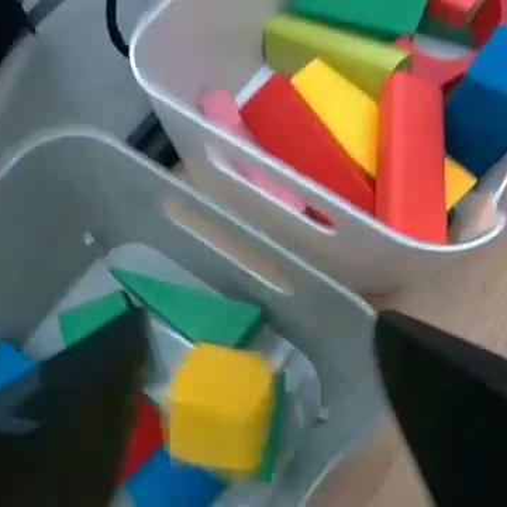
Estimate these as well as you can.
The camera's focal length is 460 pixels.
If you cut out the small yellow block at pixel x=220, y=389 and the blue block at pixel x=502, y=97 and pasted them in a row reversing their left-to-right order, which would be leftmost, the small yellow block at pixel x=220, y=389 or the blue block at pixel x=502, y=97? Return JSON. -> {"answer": "the blue block"}
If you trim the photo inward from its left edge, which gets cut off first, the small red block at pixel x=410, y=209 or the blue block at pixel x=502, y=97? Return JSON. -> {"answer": "the small red block"}
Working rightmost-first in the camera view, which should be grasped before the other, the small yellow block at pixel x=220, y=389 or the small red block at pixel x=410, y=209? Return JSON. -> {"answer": "the small red block"}
